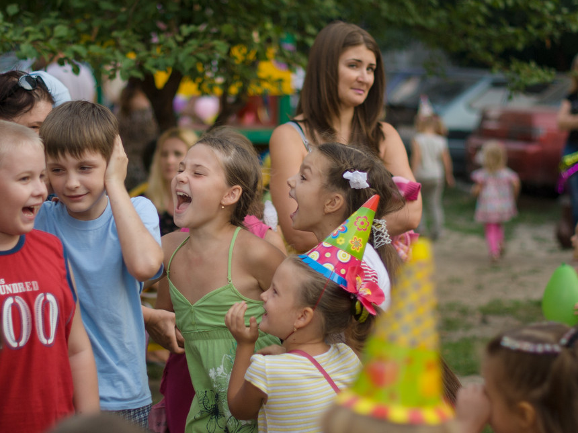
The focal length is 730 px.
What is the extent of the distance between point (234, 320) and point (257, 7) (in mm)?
2650

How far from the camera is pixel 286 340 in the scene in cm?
231

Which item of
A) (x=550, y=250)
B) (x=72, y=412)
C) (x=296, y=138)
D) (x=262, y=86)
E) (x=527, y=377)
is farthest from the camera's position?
(x=550, y=250)

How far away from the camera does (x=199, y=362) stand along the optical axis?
2.56 metres

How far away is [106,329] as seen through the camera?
2.36m

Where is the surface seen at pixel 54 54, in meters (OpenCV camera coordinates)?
(-1.12, -0.78, 3.40)

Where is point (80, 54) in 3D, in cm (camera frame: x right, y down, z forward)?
(-100, -78, 343)

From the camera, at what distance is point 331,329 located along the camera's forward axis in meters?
2.31

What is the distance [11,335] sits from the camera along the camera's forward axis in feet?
6.32

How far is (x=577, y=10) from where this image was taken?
5.33 meters

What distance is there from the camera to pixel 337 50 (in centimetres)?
333

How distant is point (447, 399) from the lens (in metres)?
2.50

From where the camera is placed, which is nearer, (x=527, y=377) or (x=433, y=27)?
(x=527, y=377)

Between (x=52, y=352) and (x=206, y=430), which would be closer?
(x=52, y=352)

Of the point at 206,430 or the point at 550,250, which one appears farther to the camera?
the point at 550,250

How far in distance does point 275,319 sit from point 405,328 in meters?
1.06

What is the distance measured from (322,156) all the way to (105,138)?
812 millimetres

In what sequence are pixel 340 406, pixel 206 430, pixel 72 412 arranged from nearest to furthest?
1. pixel 340 406
2. pixel 72 412
3. pixel 206 430

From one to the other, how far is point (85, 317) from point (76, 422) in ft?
3.91

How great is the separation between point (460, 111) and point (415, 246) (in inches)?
467

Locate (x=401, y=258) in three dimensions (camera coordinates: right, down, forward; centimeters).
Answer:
(45, 17, 294)

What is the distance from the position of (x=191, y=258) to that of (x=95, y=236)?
393mm

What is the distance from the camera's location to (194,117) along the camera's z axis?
34.0 ft
